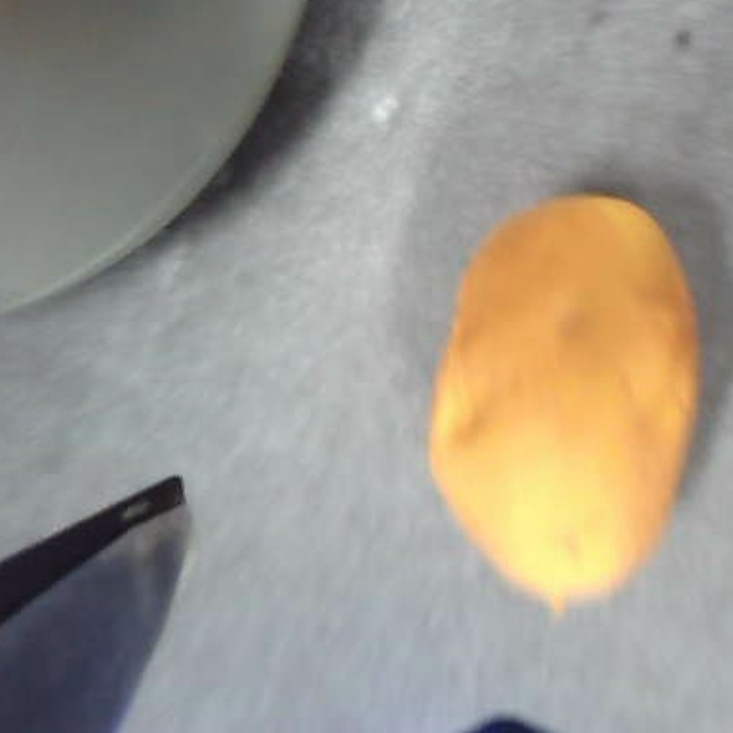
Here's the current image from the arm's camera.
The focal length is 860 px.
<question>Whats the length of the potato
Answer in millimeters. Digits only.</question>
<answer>92</answer>
